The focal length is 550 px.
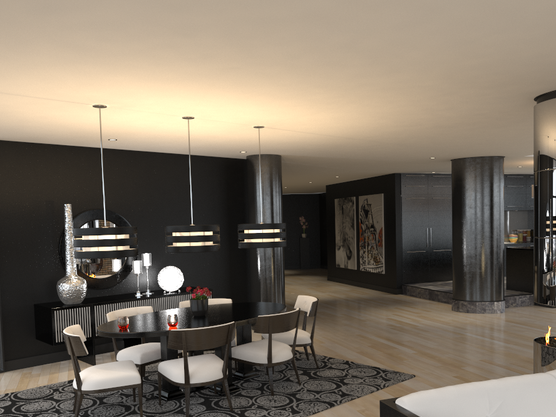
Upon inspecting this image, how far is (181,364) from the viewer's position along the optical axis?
4869mm

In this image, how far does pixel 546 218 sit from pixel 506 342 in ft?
10.1

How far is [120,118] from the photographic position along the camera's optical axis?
18.1 ft

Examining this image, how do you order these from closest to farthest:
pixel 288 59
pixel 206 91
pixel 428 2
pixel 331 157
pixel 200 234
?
pixel 428 2
pixel 288 59
pixel 206 91
pixel 200 234
pixel 331 157

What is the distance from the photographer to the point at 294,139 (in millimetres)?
7182

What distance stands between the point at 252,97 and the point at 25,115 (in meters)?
2.19

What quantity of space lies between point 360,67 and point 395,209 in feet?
28.7

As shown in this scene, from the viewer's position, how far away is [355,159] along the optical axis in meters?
9.63

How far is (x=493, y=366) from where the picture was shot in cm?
603

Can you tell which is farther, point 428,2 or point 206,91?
point 206,91

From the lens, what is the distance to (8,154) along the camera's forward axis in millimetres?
6722

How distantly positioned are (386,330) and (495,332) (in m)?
1.59

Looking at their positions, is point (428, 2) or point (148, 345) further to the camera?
point (148, 345)

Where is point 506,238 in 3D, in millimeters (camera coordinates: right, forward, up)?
(5944, 14209, -787)

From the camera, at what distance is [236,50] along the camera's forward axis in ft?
11.5

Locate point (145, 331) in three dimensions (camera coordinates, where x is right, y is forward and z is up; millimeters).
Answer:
(-1146, 4745, -1065)

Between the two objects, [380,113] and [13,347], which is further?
[13,347]

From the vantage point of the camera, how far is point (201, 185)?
8.52 metres

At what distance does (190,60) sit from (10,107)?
216 centimetres

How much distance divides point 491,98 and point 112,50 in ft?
10.8

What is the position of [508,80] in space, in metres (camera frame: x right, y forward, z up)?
(1.79, 4.35, 0.99)

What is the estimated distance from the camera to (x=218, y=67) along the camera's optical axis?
385cm

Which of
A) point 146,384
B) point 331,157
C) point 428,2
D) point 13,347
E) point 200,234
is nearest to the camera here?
point 428,2
